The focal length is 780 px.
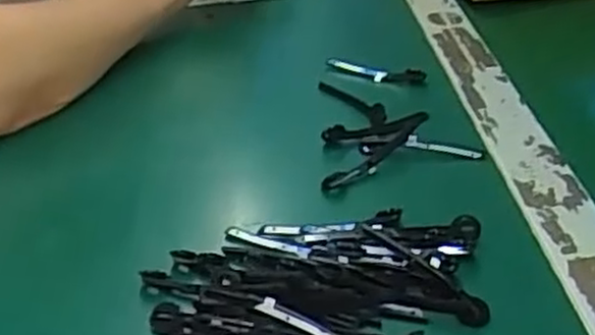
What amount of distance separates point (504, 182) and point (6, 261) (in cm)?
35.5

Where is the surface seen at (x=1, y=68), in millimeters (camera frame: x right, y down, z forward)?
(-176, -59, 469)

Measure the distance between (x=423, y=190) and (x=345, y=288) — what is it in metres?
0.104

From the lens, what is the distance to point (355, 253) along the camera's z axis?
0.369 meters

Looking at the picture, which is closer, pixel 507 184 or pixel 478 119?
pixel 507 184

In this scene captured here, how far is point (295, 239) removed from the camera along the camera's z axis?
1.258 ft

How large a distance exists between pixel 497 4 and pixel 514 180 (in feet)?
0.889

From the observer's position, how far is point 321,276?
0.354 m

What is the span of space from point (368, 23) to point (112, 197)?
0.262m

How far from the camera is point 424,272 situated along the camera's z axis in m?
0.354

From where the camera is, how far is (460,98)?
0.516 m

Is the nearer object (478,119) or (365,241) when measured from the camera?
(365,241)

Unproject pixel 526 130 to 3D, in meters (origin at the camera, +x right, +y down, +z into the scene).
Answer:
(0.140, -0.022, 0.470)

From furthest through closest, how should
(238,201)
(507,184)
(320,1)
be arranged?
(320,1)
(238,201)
(507,184)

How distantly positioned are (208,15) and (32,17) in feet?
0.595

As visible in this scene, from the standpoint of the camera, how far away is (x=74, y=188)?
0.531 meters

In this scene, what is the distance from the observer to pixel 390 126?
0.470m

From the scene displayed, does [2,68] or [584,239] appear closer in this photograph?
[584,239]

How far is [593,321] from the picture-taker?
338 mm

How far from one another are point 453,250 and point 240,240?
106 mm

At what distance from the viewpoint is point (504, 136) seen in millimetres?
468

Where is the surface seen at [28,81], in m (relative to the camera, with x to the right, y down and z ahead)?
(-0.165, -0.052, 0.483)

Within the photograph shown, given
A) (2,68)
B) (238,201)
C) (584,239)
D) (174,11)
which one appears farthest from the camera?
(174,11)
